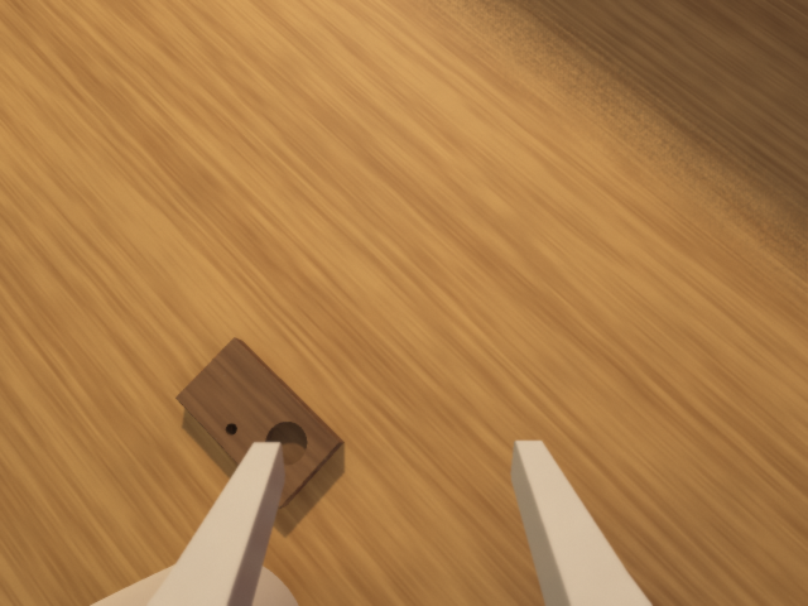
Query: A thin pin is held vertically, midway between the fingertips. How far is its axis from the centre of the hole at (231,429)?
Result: 8.0 centimetres.
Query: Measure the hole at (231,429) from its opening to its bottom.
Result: 0.9 centimetres.
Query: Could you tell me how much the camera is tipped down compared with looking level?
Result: 76 degrees.
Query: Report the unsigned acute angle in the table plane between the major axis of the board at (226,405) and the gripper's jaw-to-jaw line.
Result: 43 degrees.
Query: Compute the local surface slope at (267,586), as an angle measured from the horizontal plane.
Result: 89 degrees.
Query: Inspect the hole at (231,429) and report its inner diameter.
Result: 0.5 centimetres.
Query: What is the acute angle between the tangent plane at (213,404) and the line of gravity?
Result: 90 degrees.
